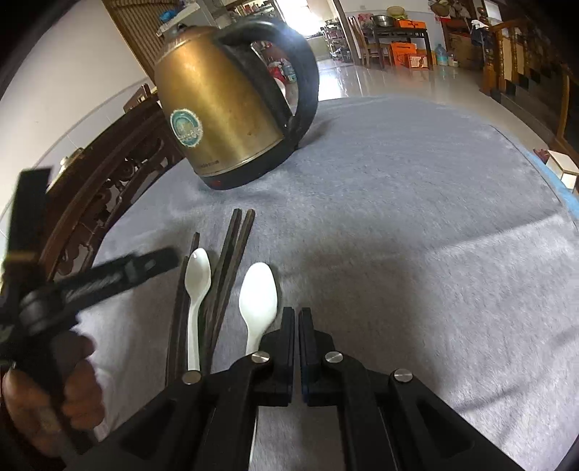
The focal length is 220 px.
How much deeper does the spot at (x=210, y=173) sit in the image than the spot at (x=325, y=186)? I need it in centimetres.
4.0
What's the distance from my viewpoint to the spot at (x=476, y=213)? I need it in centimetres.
13.5
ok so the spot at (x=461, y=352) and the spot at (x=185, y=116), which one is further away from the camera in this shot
spot at (x=185, y=116)
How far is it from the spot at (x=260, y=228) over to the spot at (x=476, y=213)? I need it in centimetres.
19.4
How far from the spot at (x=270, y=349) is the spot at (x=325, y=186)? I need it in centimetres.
16.4
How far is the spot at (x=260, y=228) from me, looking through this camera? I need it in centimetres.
20.4
